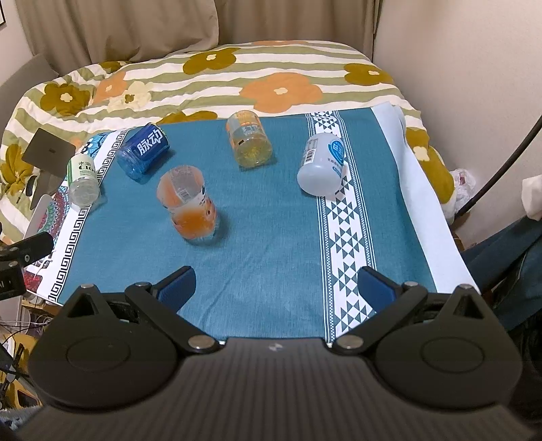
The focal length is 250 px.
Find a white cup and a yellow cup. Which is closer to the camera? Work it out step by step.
White cup: at (322, 165), depth ≈ 31.2 cm
Yellow cup: at (249, 139), depth ≈ 34.7 cm
Compare the depths: 31.2 < 34.7
Closer: white cup
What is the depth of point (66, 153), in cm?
71.8
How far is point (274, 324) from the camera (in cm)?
26.2
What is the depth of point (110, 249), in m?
0.319
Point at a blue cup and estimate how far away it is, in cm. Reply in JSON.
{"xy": [144, 151], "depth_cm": 36.5}
